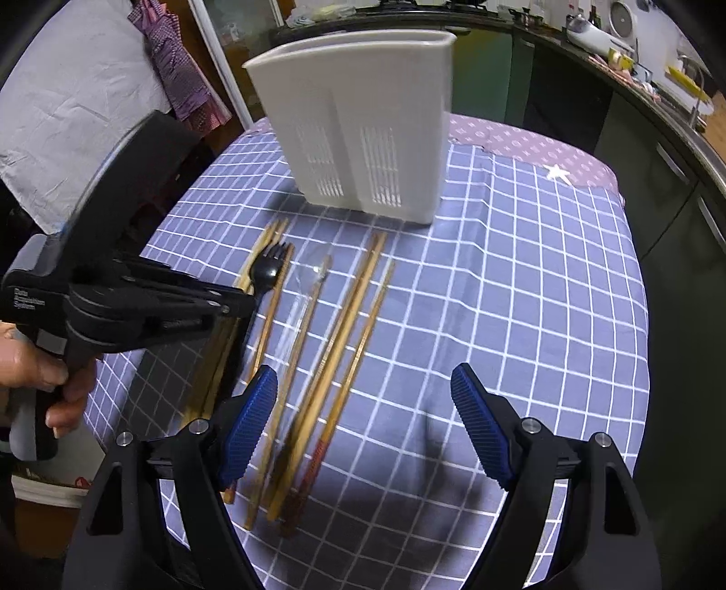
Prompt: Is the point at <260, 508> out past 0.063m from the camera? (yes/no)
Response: Yes.

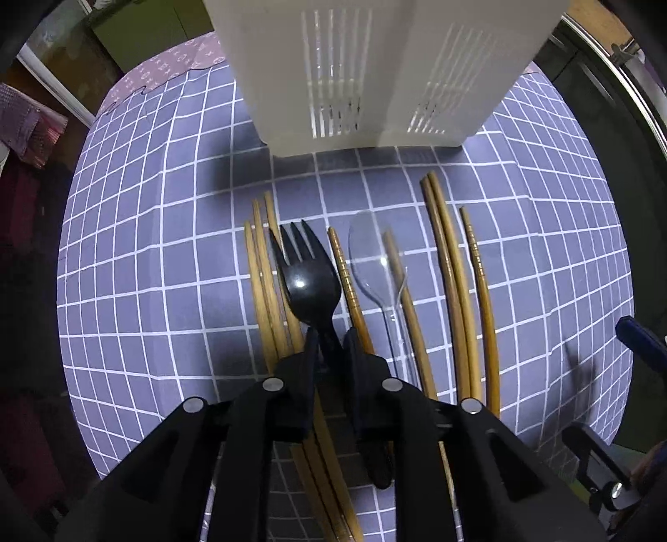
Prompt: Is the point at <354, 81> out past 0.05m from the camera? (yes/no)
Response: Yes.

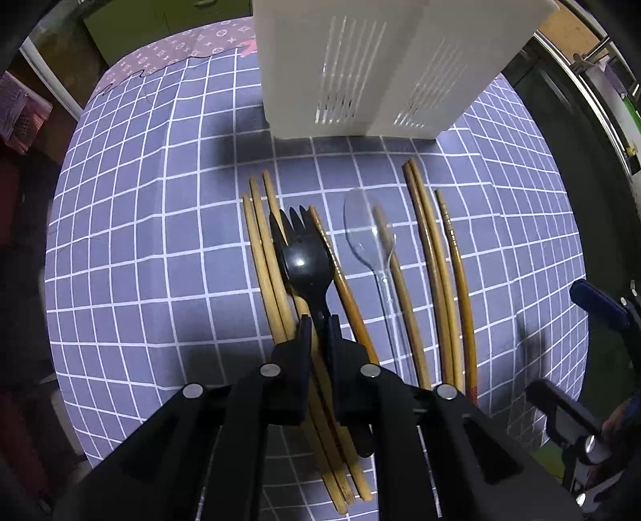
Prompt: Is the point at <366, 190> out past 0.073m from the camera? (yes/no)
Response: Yes.

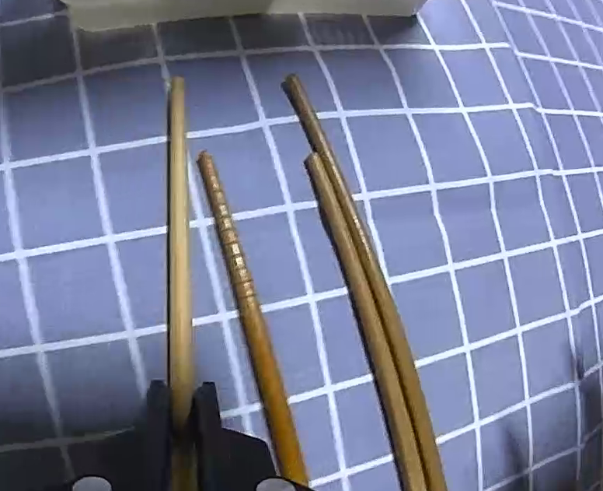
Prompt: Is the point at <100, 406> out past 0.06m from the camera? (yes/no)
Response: Yes.

